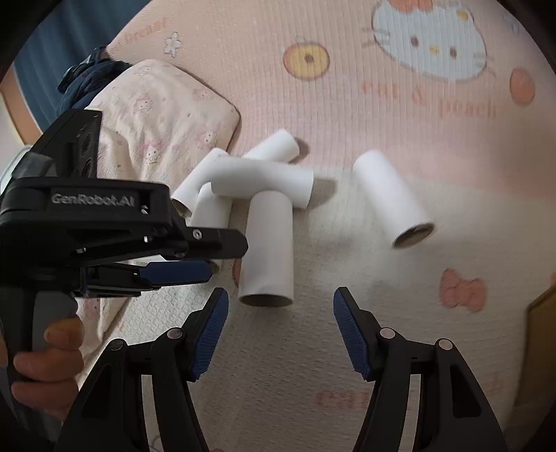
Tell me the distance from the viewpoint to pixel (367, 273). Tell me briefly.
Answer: Somewhere near 6.5 in.
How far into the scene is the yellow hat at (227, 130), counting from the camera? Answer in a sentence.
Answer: This image doesn't seem to have a yellow hat in it.
